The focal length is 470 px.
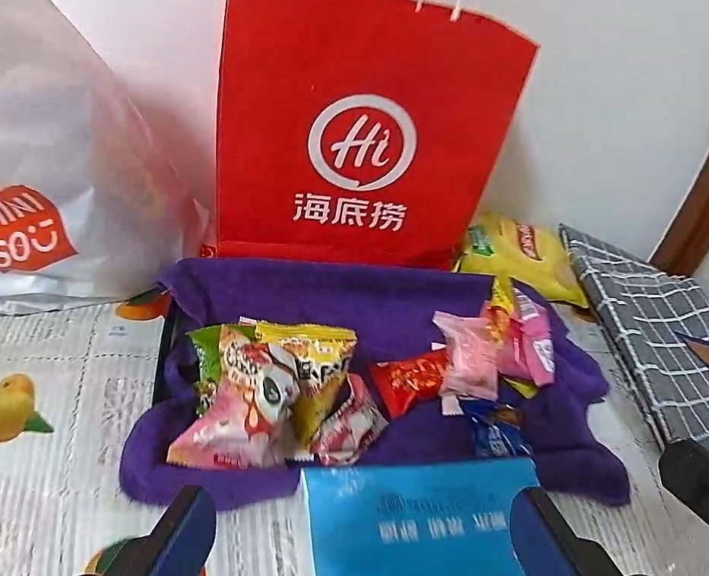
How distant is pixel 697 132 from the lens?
1.698 ft

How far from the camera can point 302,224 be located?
403 mm

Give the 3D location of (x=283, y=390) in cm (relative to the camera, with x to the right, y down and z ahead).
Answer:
(-4.0, 5.7, 25.6)

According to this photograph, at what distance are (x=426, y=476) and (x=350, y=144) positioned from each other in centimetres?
25.0

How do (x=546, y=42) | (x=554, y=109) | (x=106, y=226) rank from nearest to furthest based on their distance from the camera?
(x=106, y=226) < (x=546, y=42) < (x=554, y=109)

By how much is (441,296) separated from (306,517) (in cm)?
27.5

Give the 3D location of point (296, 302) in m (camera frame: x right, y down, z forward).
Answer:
(-0.052, 0.013, 0.419)

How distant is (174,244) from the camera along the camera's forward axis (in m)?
0.399

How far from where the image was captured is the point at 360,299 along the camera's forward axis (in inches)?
17.24

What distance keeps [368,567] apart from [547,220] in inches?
20.36

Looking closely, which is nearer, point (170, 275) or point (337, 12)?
point (337, 12)

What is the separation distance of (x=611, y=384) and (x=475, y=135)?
0.290m

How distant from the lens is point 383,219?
15.96 inches

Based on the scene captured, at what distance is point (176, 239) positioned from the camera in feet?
1.313

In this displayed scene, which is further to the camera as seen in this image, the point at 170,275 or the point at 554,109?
the point at 554,109

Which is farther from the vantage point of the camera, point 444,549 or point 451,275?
point 451,275

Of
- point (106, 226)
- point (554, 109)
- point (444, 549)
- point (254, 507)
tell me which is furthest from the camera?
point (554, 109)

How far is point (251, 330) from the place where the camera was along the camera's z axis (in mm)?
308

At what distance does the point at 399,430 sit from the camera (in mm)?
340

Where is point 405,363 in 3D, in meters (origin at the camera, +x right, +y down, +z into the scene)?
(0.041, 0.060, 0.367)

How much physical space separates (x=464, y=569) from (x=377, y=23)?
1.149ft

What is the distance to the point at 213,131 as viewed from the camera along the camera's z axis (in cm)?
44.3

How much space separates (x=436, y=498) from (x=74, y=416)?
0.877 ft
